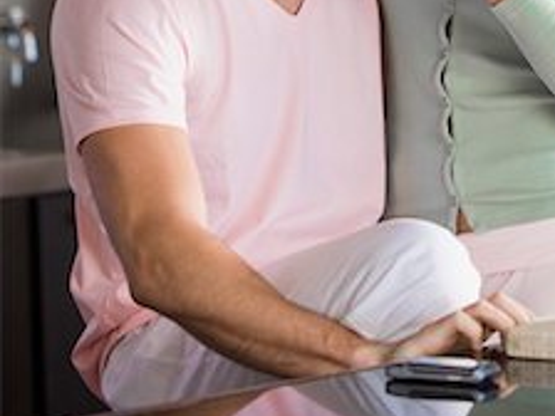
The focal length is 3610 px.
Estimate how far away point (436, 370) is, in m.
3.119
